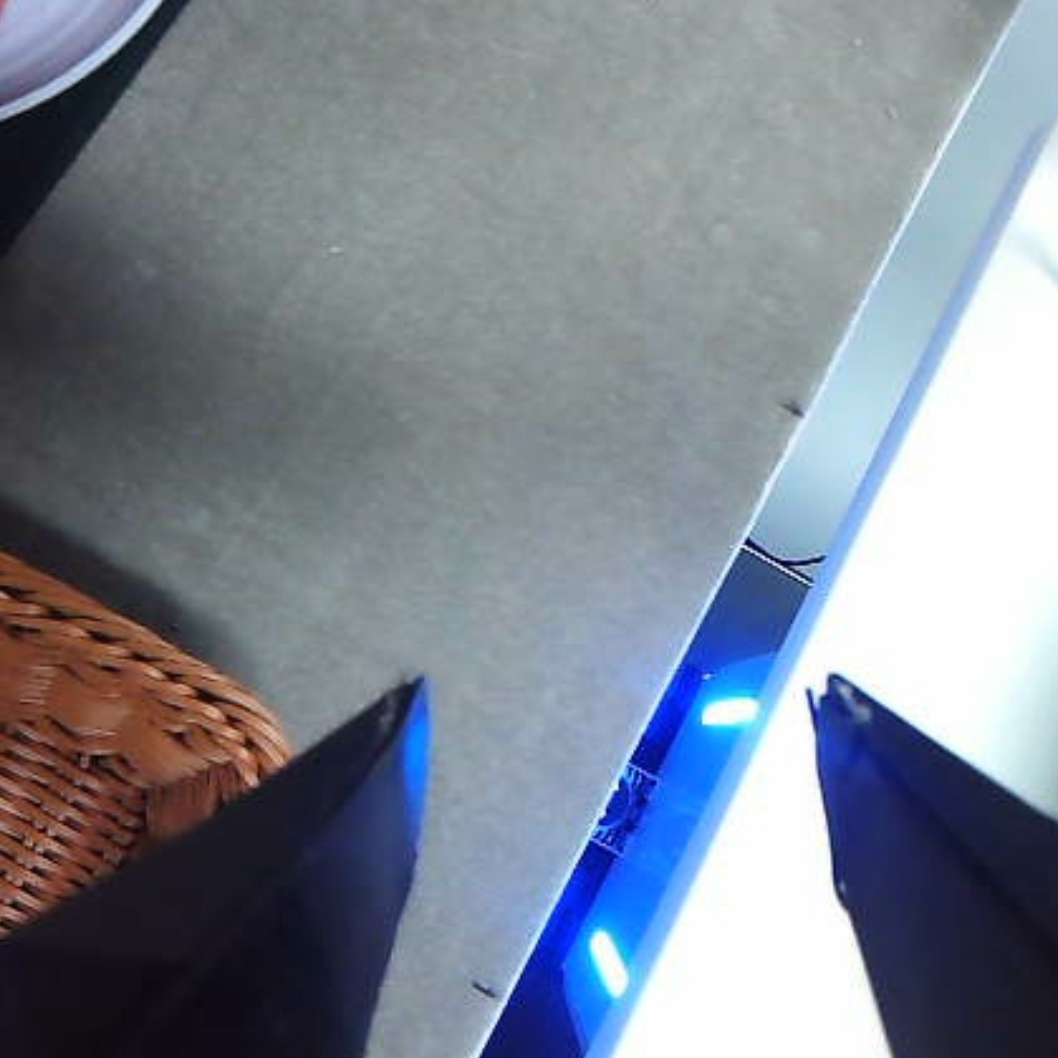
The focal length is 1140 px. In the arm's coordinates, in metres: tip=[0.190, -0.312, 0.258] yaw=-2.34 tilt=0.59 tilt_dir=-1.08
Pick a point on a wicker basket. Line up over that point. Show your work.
Wicker basket: pixel (41, 736)
Where the gripper would land: (475, 716)
Gap right in the image ≈ -0.125 m
Gap up in the image ≈ -0.003 m
Image right, in the arm's axes = (cos(yaw), sin(yaw)) = (cos(-2.34), sin(-2.34)) = (-0.696, -0.718)
Image up, in the arm's axes = (-sin(yaw), cos(yaw)) = (0.718, -0.696)
Move = gap right × image right + gap up × image up = -0.125 × (-0.696, -0.718) + (-0.003) × (0.718, -0.696) = (0.085, 0.092) m
Goal = tip + move = (0.190, -0.312) + (0.085, 0.092) = (0.275, -0.220) m
Length of the move = √(0.085² + 0.092²) = 0.125 m
Already lined up (within 0.02 m)? 0.125 ≥ 0.02, so no
